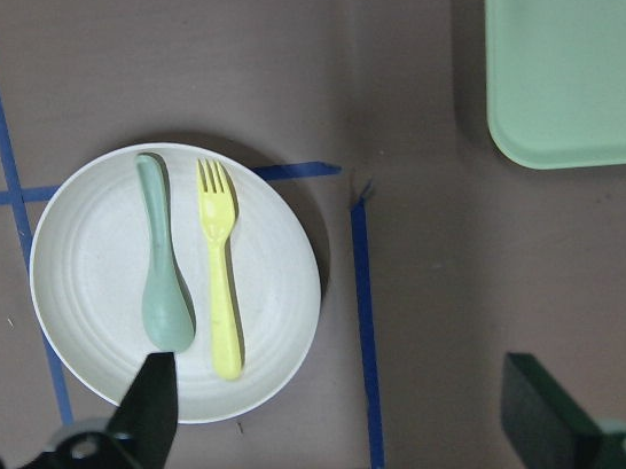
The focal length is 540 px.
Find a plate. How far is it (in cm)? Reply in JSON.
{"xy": [91, 239], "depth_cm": 38.2}
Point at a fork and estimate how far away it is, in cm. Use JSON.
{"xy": [213, 182], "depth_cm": 35.3}
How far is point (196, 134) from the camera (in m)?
0.363
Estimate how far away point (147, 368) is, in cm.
13.1
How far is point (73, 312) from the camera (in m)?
0.390
